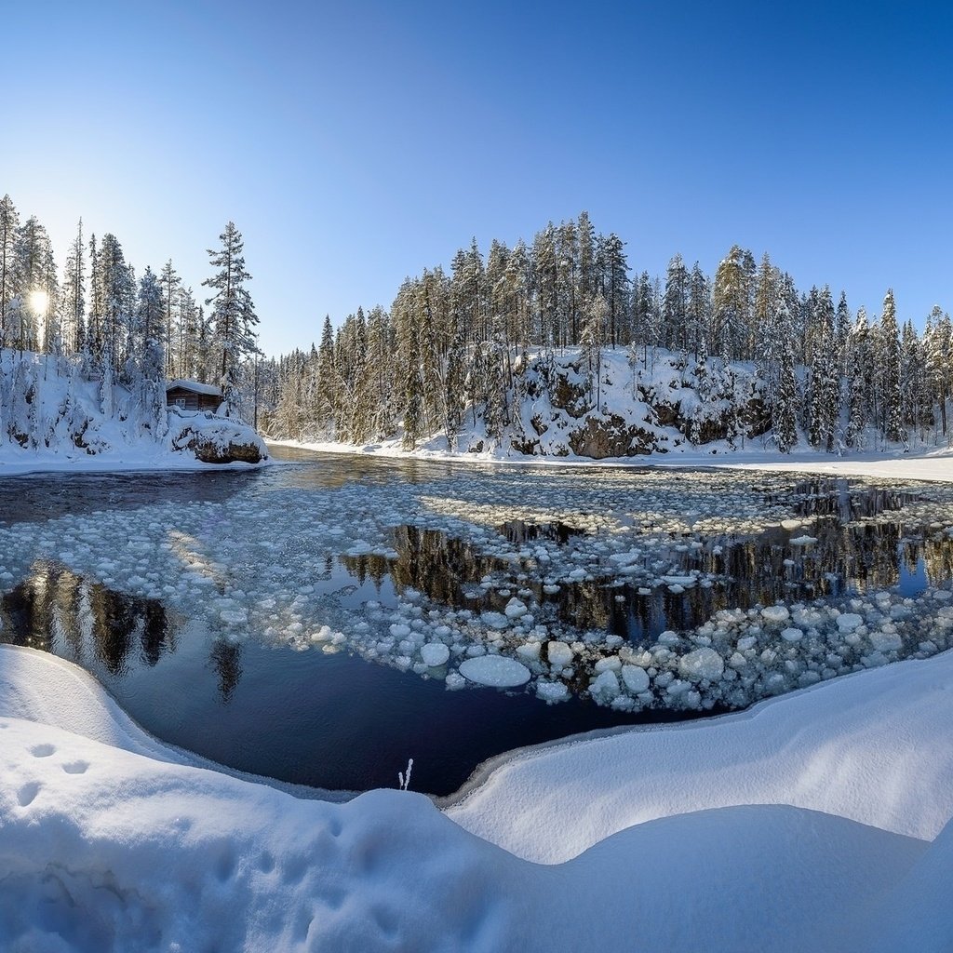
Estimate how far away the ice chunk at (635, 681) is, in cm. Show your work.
Endpoints: (635, 665), (635, 694)
Physical span: about 29.4 cm
Span in pixels = 694 - 665 = 29 px
Focal length: about 490 px
Depth = focal length * physical span / span in pixels = 490 * 29.4 / 29 = 496.8 cm
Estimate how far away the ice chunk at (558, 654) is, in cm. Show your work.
Endpoints: (547, 654), (573, 654)
Physical span: about 29.7 cm
Span in pixels = 573 - 547 = 26 px
Depth = focal length * physical span / span in pixels = 490 * 29.7 / 26 = 559.7 cm
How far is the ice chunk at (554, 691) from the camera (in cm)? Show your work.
Endpoints: (536, 692), (569, 694)
Physical span: about 33.3 cm
Span in pixels = sqrt((569 - 536)^2 + (694 - 692)^2) = 33 px
Depth = focal length * physical span / span in pixels = 490 * 33.3 / 33 = 494.5 cm
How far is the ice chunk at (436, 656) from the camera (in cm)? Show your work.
Endpoints: (420, 653), (450, 653)
Physical span: about 34.2 cm
Span in pixels = 450 - 420 = 30 px
Depth = focal length * physical span / span in pixels = 490 * 34.2 / 30 = 558.6 cm
